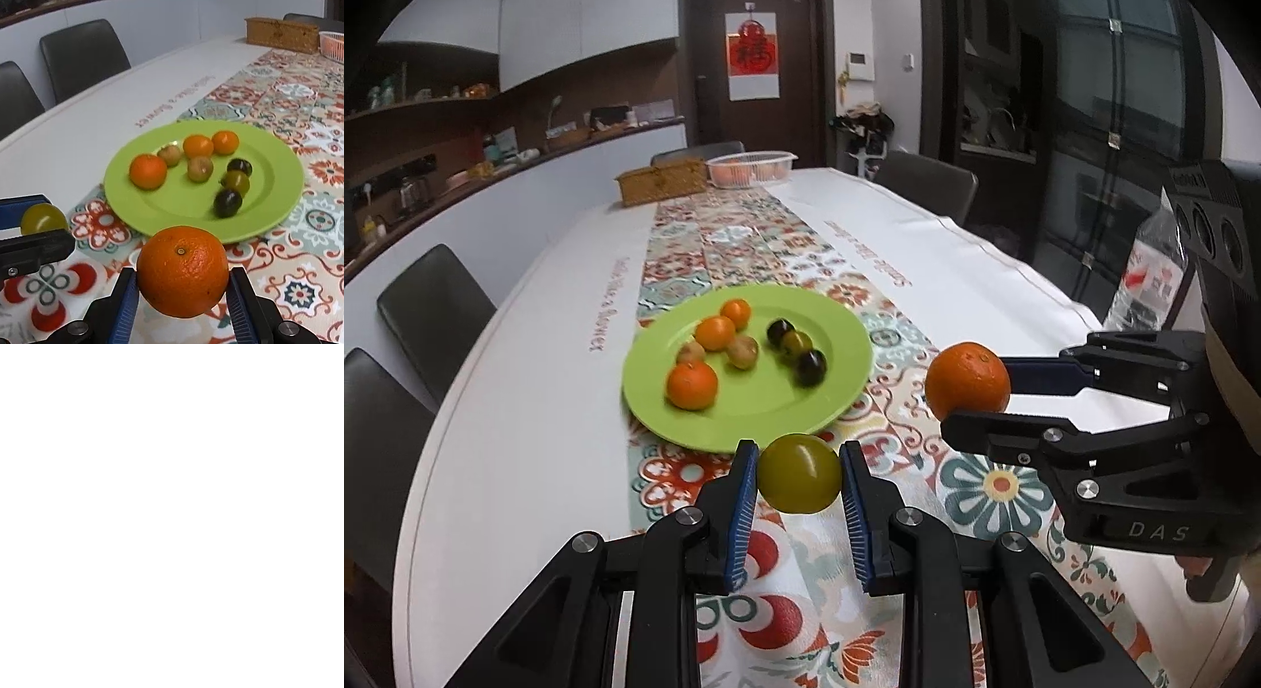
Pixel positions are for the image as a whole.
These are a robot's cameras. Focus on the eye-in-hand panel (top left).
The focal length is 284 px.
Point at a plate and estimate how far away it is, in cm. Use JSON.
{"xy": [284, 175], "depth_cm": 29.4}
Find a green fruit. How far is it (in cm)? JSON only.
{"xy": [42, 218], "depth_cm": 13.5}
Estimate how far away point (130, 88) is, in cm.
59.4
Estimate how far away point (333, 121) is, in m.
0.42
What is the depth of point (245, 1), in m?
1.55
